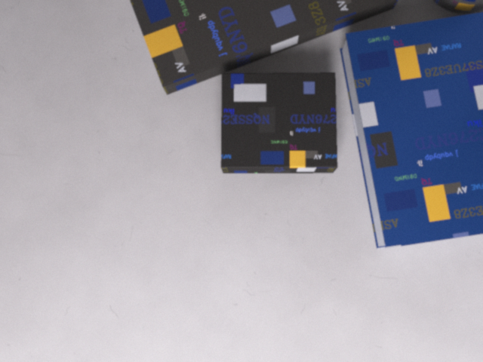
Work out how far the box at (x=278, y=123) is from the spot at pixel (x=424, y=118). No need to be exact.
4 in
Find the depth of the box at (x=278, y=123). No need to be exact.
17 in
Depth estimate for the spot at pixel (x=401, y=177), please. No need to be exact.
16 in
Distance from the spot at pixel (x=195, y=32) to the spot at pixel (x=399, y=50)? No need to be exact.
6 in
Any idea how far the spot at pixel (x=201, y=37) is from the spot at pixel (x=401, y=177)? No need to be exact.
8 in
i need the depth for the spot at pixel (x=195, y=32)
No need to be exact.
18 in
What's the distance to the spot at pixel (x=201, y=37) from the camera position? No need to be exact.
17 in
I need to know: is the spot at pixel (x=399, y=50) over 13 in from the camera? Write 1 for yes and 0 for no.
1
